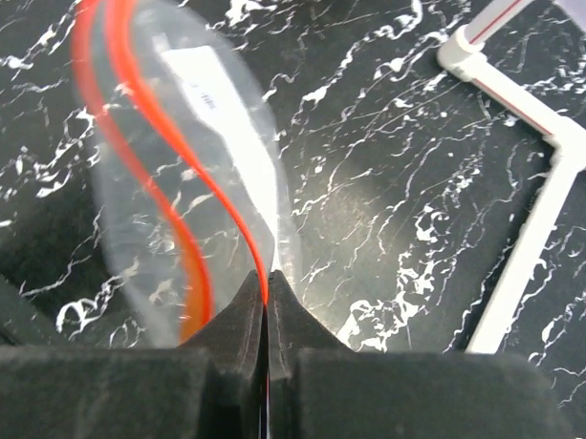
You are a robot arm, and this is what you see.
Judging by eye, the spot at pixel [499, 287] is 451 mm from the camera.
The picture puts the spot at pixel [394, 53] at a depth of 492 mm.
The depth of the spot at pixel [488, 330] is 433 mm.
